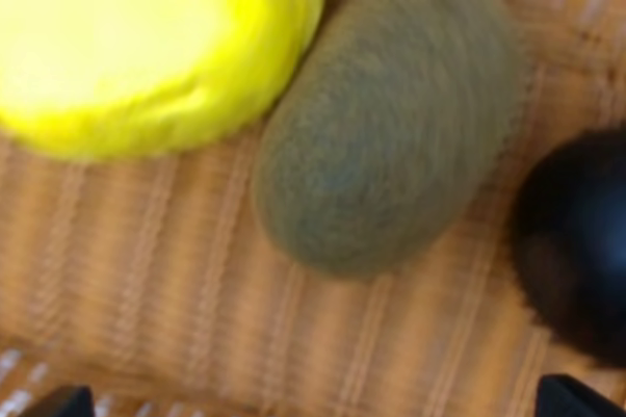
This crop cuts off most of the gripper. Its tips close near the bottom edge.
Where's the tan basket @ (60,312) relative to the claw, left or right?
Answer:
left
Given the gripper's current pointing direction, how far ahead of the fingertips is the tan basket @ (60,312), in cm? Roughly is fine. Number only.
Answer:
9
